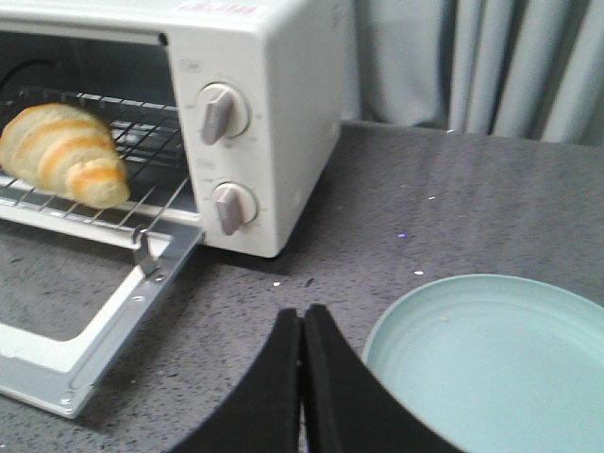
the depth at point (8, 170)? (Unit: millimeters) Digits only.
364

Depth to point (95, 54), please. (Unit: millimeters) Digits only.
543

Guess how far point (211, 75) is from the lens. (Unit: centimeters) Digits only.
28.5

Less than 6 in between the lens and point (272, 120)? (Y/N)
N

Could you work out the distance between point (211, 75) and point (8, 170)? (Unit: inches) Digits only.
7.8

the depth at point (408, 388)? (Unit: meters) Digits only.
0.307

